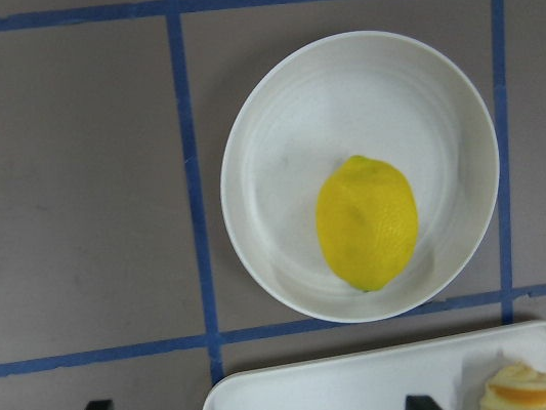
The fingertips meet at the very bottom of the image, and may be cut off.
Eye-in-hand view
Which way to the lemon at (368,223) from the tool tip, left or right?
Right.
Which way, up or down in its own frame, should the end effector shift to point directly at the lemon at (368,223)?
Up.
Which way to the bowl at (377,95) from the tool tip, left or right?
Right.
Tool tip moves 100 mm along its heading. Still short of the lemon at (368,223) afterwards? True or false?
True.
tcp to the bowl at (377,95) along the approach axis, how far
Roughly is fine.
20 cm.
